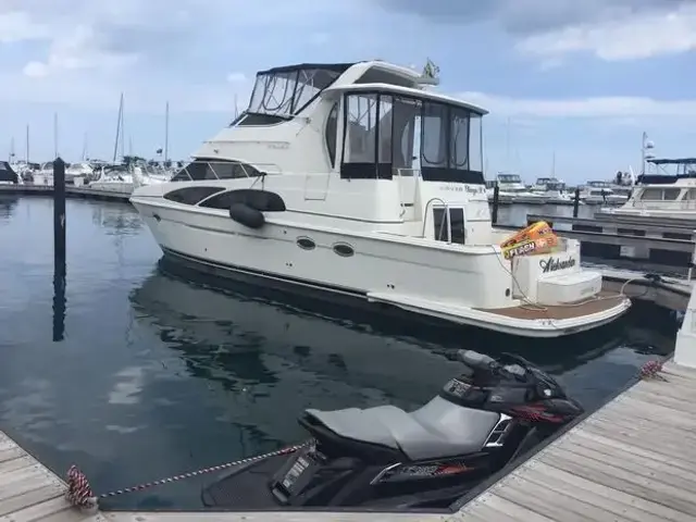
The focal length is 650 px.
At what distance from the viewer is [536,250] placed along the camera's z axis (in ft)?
32.5

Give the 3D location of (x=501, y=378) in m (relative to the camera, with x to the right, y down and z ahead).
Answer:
(1.16, 0.89, 4.91)

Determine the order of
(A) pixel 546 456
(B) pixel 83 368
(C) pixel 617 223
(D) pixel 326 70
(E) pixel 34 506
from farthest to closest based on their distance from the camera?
1. (C) pixel 617 223
2. (D) pixel 326 70
3. (B) pixel 83 368
4. (A) pixel 546 456
5. (E) pixel 34 506

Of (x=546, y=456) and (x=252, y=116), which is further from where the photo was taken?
(x=252, y=116)

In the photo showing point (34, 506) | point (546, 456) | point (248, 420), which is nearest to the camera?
point (34, 506)

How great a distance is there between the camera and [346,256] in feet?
35.3

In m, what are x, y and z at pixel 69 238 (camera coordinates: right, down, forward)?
(-8.50, -0.68, 19.86)

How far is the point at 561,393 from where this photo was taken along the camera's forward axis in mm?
5293

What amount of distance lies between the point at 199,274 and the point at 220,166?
2.33 meters

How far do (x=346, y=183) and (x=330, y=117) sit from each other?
4.81ft

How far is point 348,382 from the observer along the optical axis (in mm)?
7629

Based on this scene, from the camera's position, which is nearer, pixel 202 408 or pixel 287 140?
pixel 202 408

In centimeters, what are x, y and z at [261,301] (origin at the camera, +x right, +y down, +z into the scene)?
(-154, 72, 1159)

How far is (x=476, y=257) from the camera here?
9.23 meters

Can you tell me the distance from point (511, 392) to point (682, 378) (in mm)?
2350

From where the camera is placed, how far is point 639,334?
10406 millimetres

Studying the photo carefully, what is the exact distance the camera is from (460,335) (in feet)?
31.6

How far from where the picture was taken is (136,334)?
30.5ft

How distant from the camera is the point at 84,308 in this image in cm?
1069

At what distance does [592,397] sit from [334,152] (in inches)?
246

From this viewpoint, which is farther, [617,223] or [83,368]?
[617,223]

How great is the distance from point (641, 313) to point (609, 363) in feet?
10.9

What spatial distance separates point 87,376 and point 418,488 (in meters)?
4.69
